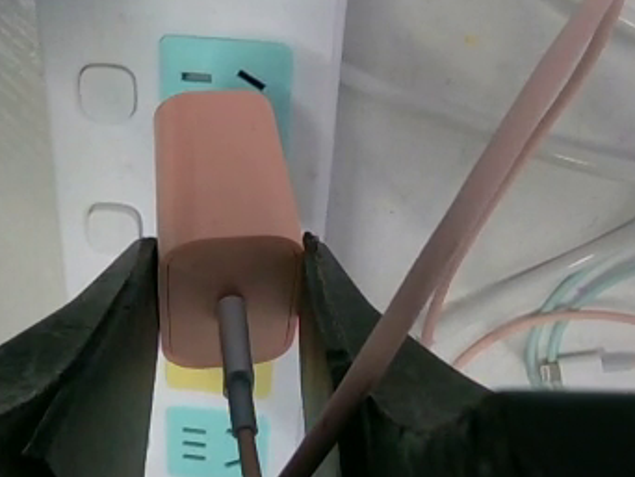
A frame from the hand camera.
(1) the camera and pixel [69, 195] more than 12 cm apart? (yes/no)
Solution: Yes
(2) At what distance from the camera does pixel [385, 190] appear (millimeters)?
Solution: Approx. 238 mm
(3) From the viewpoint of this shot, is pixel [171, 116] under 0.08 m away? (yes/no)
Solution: No
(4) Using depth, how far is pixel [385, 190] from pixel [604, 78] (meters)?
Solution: Approx. 0.07 m
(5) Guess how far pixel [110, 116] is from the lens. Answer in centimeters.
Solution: Approx. 19 cm
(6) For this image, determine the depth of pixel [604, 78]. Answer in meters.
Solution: Approx. 0.22 m
